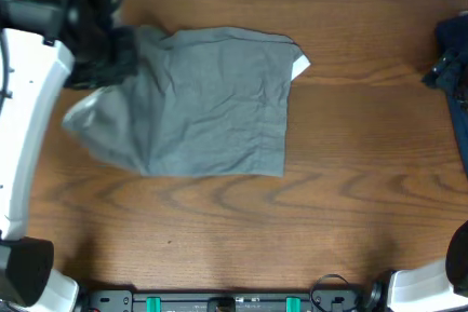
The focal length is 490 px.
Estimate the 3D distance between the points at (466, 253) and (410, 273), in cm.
19.4
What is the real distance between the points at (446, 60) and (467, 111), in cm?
8.6
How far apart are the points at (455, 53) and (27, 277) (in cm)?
68.1
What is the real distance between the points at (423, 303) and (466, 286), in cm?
14.4
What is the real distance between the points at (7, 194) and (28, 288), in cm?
10.1
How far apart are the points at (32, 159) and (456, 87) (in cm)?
60.8
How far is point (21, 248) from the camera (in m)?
0.415
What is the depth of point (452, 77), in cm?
73.3
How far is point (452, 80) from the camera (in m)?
0.732
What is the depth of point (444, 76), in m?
0.737
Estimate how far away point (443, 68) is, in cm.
75.9
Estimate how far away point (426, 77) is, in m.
0.770
